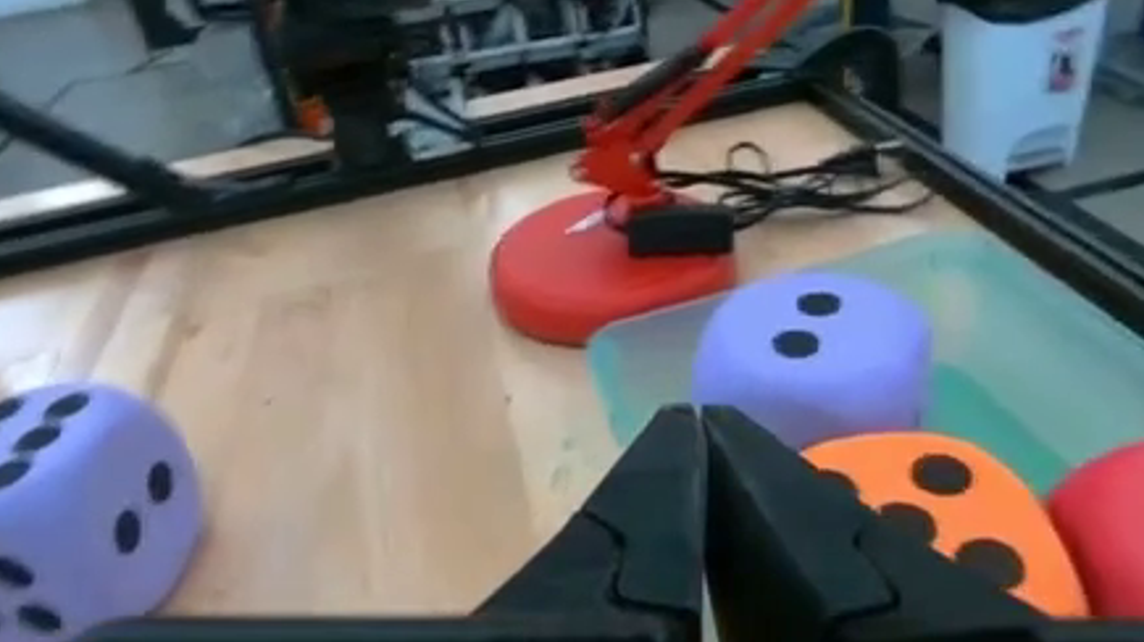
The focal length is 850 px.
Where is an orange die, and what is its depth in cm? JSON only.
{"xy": [927, 477], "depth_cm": 23.5}
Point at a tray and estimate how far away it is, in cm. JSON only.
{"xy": [1061, 385], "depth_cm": 36.4}
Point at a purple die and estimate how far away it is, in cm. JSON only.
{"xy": [38, 524], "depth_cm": 29.2}
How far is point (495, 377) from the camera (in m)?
0.445
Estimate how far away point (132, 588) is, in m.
0.322
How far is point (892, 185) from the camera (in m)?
0.556
